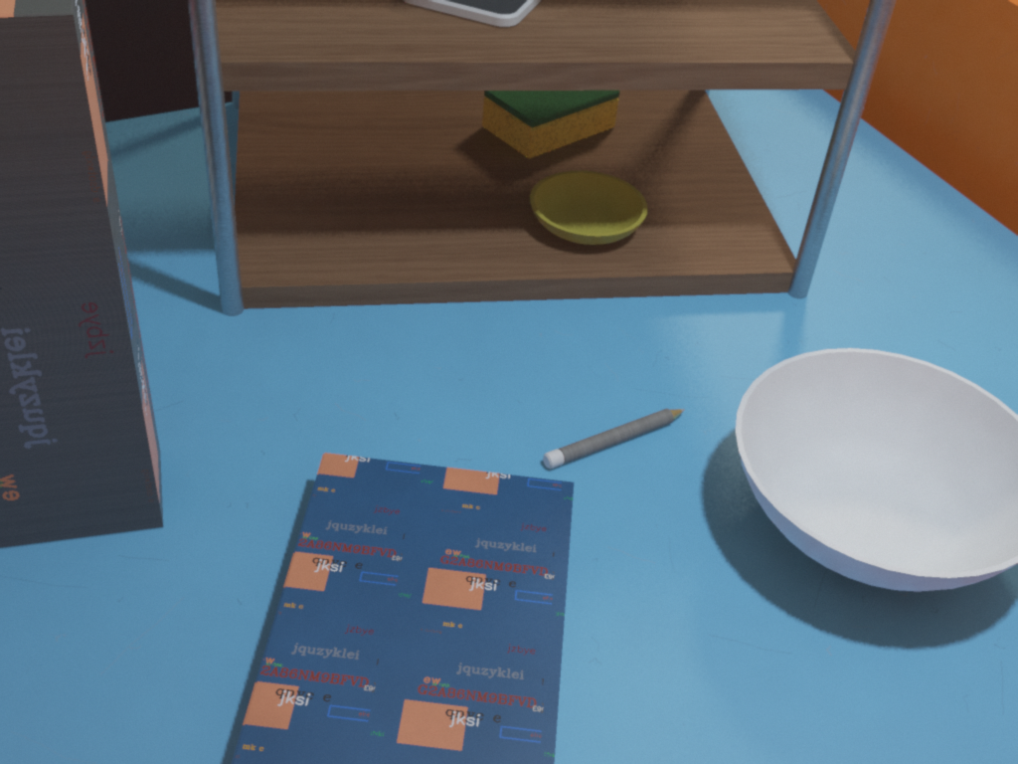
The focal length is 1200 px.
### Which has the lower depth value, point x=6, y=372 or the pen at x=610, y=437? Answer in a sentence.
Comparing how far point x=6, y=372 and the pen at x=610, y=437 are from the camera, the nearer is point x=6, y=372.

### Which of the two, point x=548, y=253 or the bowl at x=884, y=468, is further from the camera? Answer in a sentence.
Checking point x=548, y=253 against the bowl at x=884, y=468, the farther from the camera turns out to be point x=548, y=253.

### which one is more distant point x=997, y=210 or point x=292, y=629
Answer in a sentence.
Measured from the camera, the farther of point x=997, y=210 and point x=292, y=629 is point x=997, y=210.

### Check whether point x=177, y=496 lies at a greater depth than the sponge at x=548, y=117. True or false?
false

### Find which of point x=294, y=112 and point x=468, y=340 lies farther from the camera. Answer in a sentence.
Between point x=294, y=112 and point x=468, y=340, the one lying at greater depth is point x=294, y=112.

